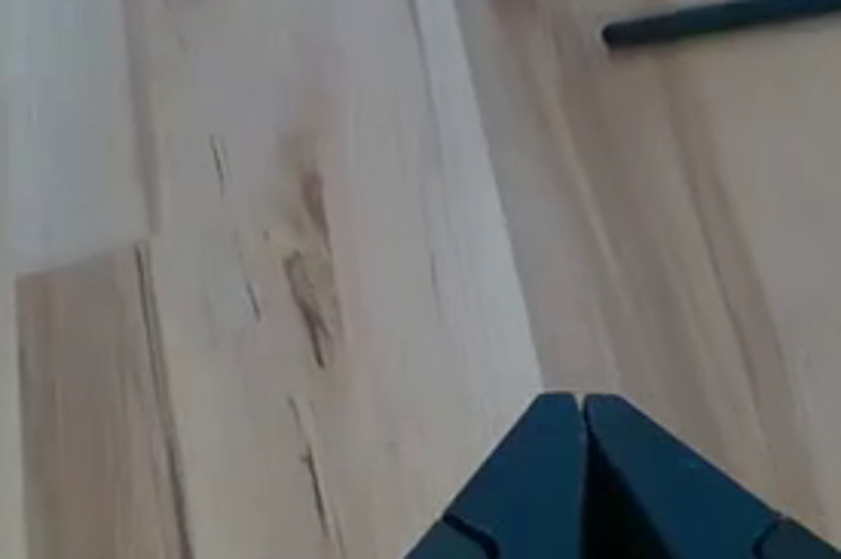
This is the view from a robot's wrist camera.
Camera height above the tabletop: 8.5 inches
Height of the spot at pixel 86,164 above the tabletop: 0.0 inches
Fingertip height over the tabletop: 4.2 inches
